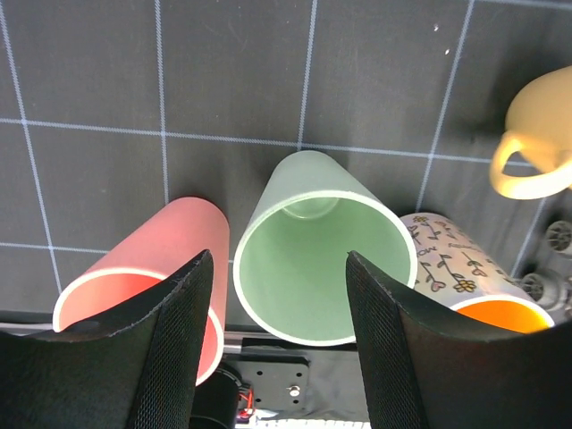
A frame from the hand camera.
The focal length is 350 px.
Measured against the claw, the pink cup seen at (189, 225) lies left.
The off-center distance of the orange-lined mug seen at (459, 276) from the gripper centerline is 104 millimetres right.
Compared with the fingertips, the yellow mug seen at (539, 116) sits off to the side by 162 millimetres right.
